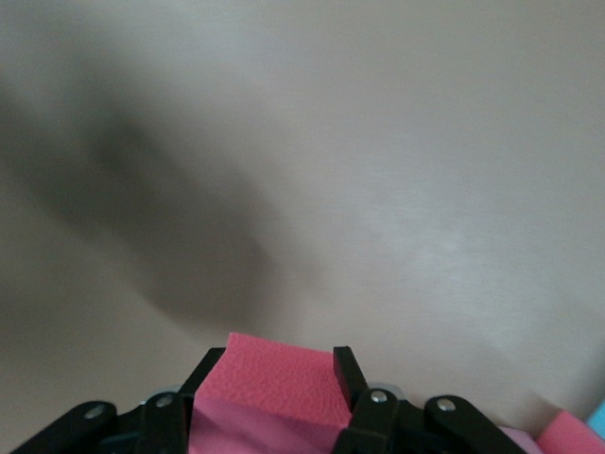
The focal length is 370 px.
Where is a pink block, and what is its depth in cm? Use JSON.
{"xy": [269, 397], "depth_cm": 12.3}
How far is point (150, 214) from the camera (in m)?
0.250
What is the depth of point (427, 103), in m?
0.237
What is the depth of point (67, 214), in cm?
25.1
